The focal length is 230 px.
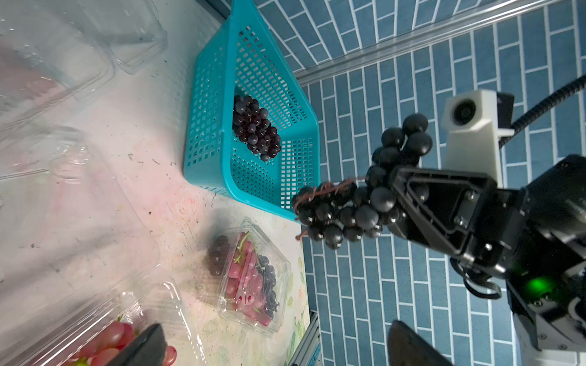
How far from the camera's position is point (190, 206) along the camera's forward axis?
0.312 metres

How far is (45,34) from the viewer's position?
0.188m

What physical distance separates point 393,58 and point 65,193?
0.734 m

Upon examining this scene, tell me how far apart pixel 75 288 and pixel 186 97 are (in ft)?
0.818

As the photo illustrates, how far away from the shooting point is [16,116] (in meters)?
0.165

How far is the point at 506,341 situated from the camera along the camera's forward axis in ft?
1.897

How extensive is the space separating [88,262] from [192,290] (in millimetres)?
136

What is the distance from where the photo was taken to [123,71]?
9.71 inches

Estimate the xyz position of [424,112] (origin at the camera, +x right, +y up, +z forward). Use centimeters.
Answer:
(34.1, 16.9, 63.0)

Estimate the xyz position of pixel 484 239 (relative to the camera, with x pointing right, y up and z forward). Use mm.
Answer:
(138, -39, 173)

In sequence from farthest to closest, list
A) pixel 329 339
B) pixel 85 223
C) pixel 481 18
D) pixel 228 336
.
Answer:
pixel 329 339 → pixel 481 18 → pixel 228 336 → pixel 85 223

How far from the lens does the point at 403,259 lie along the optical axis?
25.97 inches

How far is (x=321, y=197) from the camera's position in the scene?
0.216 metres

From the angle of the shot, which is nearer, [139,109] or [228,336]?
[139,109]

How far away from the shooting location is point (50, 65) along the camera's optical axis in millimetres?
189

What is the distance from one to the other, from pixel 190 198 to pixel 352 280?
0.588m

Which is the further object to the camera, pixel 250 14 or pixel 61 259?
pixel 250 14

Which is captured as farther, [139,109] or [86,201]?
[139,109]

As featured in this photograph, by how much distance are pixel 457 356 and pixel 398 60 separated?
2.477 feet

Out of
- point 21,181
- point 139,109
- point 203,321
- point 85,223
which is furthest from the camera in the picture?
point 203,321

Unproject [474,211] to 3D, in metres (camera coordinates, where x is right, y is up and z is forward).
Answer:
(0.136, -0.021, 0.181)

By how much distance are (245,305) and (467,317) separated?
62.2 cm

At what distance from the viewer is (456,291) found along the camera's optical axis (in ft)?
2.015
